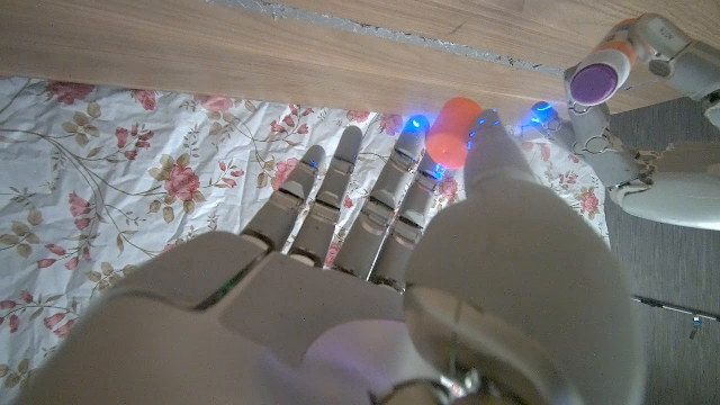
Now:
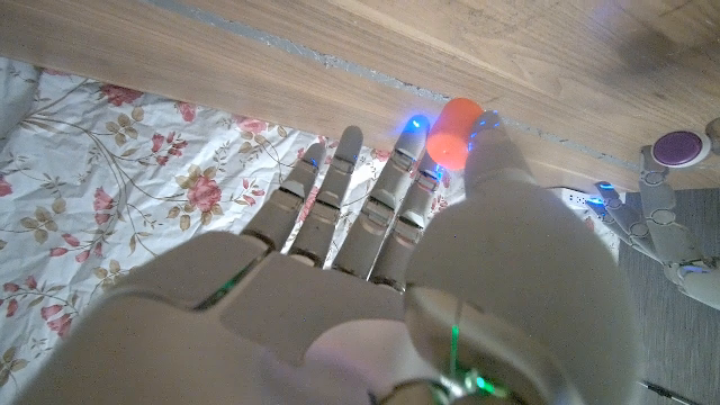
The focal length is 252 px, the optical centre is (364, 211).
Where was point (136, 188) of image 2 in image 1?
[111, 187]
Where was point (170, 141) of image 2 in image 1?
[135, 133]
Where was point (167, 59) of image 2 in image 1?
[105, 38]
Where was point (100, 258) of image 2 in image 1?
[90, 262]
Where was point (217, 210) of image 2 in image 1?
[199, 198]
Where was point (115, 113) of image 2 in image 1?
[69, 112]
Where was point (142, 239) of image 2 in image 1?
[128, 237]
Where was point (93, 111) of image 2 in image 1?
[46, 114]
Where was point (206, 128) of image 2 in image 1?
[170, 114]
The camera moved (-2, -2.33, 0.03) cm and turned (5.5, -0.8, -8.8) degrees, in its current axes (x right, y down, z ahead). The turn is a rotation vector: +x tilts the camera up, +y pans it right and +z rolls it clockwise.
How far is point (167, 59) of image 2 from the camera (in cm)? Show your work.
In image 1: (105, 38)
Lens distortion: small, but non-square pixels can throw off triangulation
Estimated depth ≈ 31.5 cm
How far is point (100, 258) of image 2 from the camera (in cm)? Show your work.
In image 1: (90, 262)
Lens distortion: small
Corrected for the turn = (90, 262) rotated by (-5.5, 0.8, 8.8) degrees = (87, 244)
Disparity in y = 244 − 258 = -14 px
Pixels from centre = 244 − 211 = 33 px
Depth = (focal length × move down − pixels from centre × move ahead) / disparity = (252 × (-2.33) − 33 × 0.03) / (-14) = (-587.16 − 0.99) / (-14) = -588.15 / (-14) = 42.0 cm
